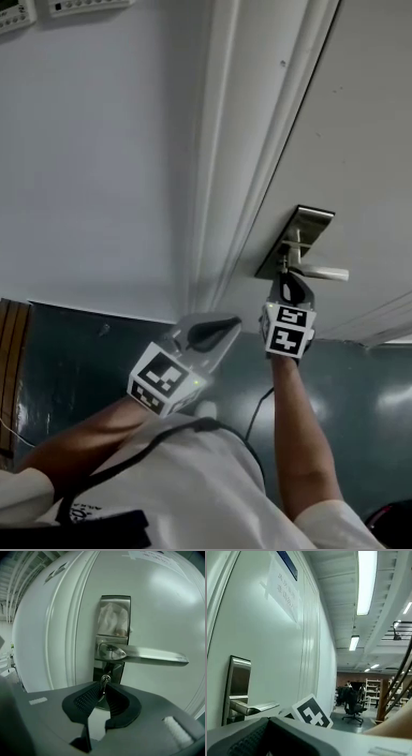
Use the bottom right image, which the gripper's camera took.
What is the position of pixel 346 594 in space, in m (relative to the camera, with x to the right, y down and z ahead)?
(0.646, -0.932, 1.835)

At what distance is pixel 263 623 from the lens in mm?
362

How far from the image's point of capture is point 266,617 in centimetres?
37.6

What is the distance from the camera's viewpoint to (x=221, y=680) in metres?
0.196

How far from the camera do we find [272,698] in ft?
1.368

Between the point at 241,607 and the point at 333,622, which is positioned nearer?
the point at 241,607

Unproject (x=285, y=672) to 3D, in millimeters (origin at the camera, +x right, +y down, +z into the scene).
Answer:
(-106, 90, 518)

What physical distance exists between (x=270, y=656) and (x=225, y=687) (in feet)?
0.702

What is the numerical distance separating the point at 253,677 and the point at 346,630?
9.456 feet

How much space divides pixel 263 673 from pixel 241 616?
0.654ft

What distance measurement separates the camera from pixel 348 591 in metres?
1.772

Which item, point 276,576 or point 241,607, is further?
point 276,576

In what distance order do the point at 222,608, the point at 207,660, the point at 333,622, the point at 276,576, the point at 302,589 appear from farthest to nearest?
the point at 333,622, the point at 302,589, the point at 276,576, the point at 222,608, the point at 207,660

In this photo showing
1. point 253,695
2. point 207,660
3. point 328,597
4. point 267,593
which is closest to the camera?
point 207,660

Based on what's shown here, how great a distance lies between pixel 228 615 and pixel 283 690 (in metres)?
0.395

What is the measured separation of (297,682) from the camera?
2.168 ft

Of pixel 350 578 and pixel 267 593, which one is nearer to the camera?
pixel 267 593

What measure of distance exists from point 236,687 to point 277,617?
33.1 cm

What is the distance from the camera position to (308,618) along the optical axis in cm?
87.2

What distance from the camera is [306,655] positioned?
81.2 centimetres

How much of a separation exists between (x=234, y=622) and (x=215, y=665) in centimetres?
12.0

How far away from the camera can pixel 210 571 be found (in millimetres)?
149

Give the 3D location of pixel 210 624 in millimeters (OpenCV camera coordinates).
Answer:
(-194, -65, 167)
